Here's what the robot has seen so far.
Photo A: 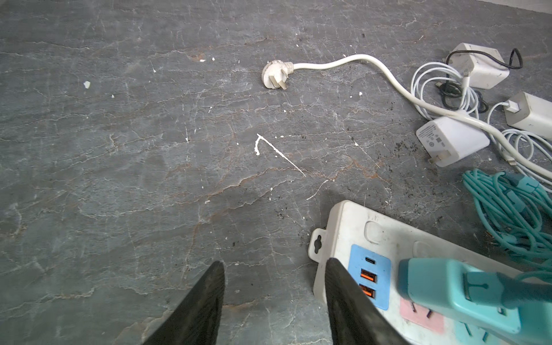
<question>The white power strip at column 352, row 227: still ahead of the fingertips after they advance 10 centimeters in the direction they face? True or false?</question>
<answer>false</answer>
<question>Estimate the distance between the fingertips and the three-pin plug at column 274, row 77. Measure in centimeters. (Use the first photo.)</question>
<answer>19.9 centimeters</answer>
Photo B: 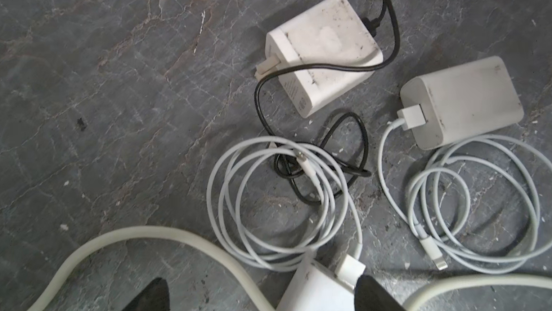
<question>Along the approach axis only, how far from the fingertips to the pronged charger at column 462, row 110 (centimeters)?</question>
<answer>8.6 centimeters</answer>
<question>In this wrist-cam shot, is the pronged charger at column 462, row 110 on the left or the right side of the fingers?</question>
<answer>right</answer>
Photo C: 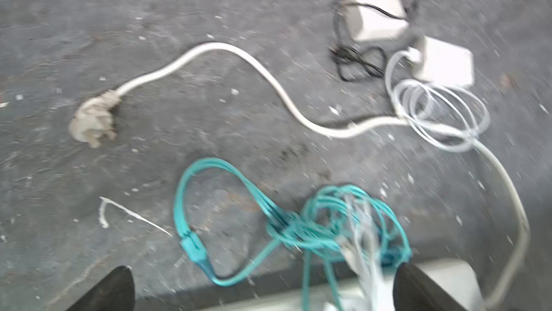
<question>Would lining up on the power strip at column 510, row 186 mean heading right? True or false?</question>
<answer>true</answer>
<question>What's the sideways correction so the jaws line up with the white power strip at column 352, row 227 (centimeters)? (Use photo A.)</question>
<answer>right: 6.2 centimeters</answer>
